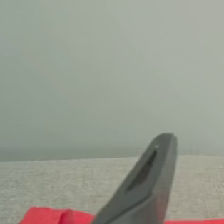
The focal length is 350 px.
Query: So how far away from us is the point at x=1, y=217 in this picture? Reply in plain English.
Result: Measured from the camera, the point at x=1, y=217 is 26.5 cm away.
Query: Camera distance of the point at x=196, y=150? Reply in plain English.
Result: The point at x=196, y=150 lies at roughly 60.8 cm from the camera.
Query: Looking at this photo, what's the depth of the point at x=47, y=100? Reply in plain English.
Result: From the viewpoint of this photo, the point at x=47, y=100 is 57.3 cm away.
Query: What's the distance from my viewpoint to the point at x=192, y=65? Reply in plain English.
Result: Measured from the camera, the point at x=192, y=65 is 51.4 cm away.
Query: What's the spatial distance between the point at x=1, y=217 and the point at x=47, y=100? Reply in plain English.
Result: The point at x=1, y=217 and the point at x=47, y=100 sit about 32.1 cm from each other.
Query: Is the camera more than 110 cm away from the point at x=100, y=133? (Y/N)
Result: N
